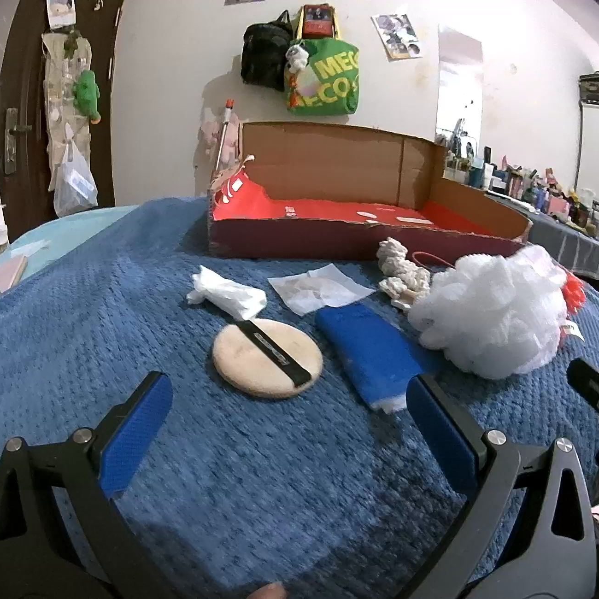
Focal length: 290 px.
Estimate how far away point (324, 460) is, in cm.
9.4
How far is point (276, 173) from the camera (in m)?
0.449
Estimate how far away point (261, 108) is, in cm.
113.9
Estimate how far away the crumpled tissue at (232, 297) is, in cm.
18.2
